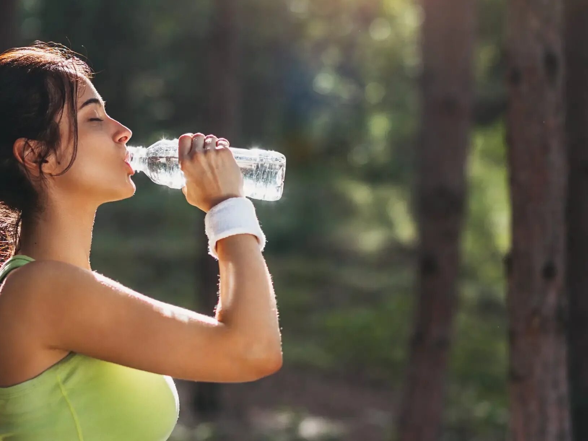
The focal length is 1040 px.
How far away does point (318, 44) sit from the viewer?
107 ft

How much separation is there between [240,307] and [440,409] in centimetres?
542

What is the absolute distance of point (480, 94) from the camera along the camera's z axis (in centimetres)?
1868

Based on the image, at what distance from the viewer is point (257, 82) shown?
2864 cm

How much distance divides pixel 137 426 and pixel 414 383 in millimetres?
5243

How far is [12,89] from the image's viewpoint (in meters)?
2.33

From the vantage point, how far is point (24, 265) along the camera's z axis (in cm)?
222

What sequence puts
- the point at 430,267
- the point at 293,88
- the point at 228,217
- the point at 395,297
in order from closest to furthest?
the point at 228,217, the point at 430,267, the point at 395,297, the point at 293,88

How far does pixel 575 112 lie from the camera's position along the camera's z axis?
27.5ft

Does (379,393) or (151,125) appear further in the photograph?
(151,125)

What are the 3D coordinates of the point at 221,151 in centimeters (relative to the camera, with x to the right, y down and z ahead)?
(-17, -16, 239)

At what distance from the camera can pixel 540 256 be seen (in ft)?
14.5

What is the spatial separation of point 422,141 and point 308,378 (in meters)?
7.59

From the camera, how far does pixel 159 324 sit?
2147 mm

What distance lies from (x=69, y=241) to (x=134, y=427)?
458 millimetres

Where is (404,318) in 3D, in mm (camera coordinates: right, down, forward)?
(1796, 1600, 16951)

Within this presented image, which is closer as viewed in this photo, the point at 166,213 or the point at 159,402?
the point at 159,402

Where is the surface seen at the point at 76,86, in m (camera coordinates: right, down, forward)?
(-0.51, -0.31, 2.42)

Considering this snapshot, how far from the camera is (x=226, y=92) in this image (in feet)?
36.4

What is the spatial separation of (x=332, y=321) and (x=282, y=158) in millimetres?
14162

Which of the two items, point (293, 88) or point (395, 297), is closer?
point (395, 297)

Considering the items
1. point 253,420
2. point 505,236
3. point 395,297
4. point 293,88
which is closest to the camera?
point 253,420

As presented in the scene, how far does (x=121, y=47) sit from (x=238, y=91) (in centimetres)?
1531
